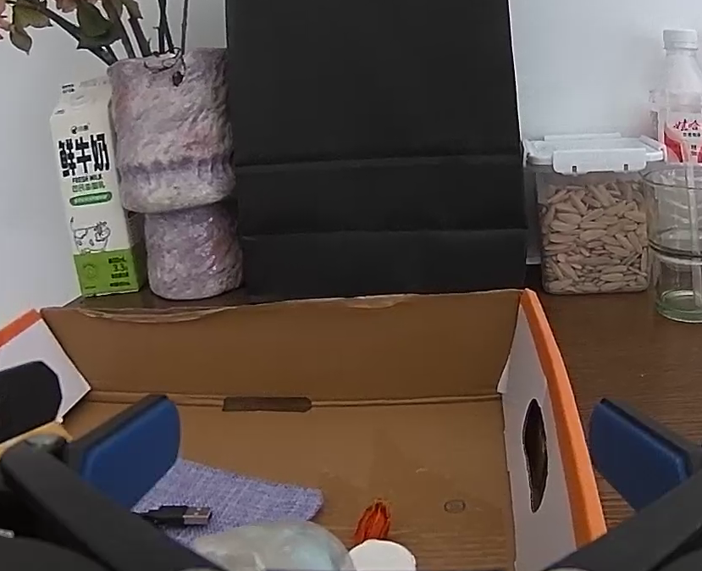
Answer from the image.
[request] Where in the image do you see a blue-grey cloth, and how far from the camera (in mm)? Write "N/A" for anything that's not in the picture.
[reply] (251, 496), 302 millimeters
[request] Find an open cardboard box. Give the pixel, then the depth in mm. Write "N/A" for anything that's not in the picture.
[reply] (301, 344), 381 millimeters
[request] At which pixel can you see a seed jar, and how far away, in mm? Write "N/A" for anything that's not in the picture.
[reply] (594, 217), 491 millimeters
